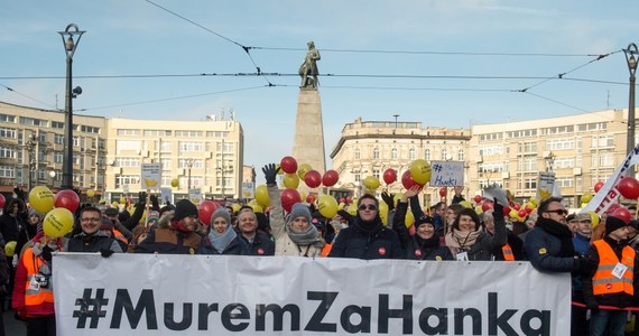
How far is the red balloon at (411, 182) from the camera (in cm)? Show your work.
Edge pixels: (404, 172), (420, 188)
Physical size ≈ 29.3 cm
Apparent size = √((420 - 404)² + (188 - 172)²) = 23 px
Focal length ≈ 760 px
Depth = focal length · physical size / apparent size = 760 · 29.3 / 23 = 968.2 cm
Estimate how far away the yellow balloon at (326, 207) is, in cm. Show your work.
Edge pixels: (328, 194), (328, 218)
Physical size ≈ 30.5 cm
Apparent size = 218 - 194 = 24 px
Depth = focal length · physical size / apparent size = 760 · 30.5 / 24 = 965.8 cm
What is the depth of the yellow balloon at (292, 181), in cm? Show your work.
Edge pixels: (282, 181), (303, 181)
Physical size ≈ 35.1 cm
Apparent size = 303 - 282 = 21 px
Depth = focal length · physical size / apparent size = 760 · 35.1 / 21 = 1270.3 cm
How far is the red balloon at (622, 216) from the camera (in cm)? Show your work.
Edge pixels: (613, 210), (631, 220)
Physical size ≈ 23.7 cm
Apparent size = √((631 - 613)² + (220 - 210)²) = 21 px
Depth = focal length · physical size / apparent size = 760 · 23.7 / 21 = 857.7 cm
